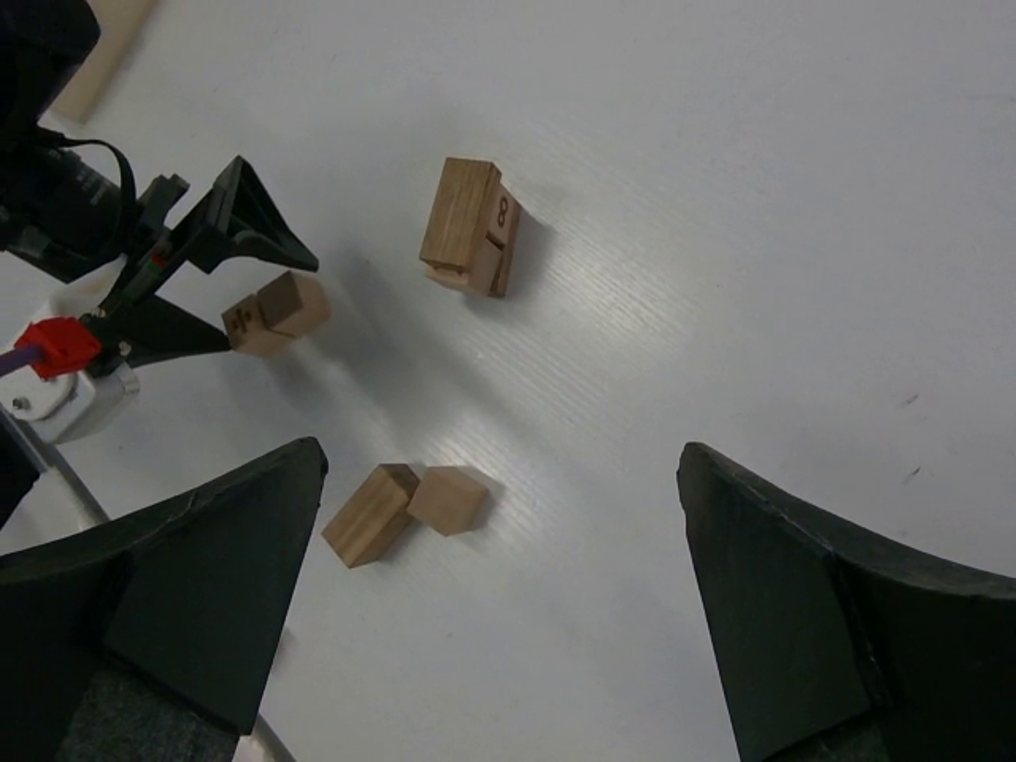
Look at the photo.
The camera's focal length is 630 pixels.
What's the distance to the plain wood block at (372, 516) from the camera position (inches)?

about 14.4 in

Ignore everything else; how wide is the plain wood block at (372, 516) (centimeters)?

about 3.5 cm

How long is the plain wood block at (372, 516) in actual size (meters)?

about 0.064 m

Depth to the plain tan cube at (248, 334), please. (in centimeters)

about 41.4 cm

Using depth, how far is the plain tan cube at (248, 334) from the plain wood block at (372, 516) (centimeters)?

about 15.3 cm

